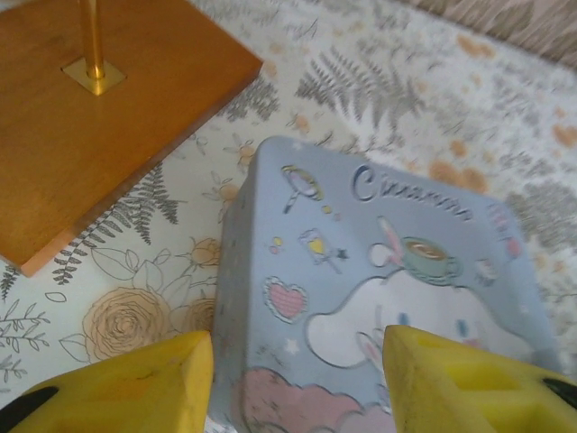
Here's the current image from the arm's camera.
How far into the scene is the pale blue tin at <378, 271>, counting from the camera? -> around 160 millimeters
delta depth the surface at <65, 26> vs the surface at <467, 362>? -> around 143 millimeters
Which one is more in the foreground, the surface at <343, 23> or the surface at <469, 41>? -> the surface at <343, 23>
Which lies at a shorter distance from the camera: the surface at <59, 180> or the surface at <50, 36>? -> the surface at <59, 180>
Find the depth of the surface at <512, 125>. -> around 436 millimeters
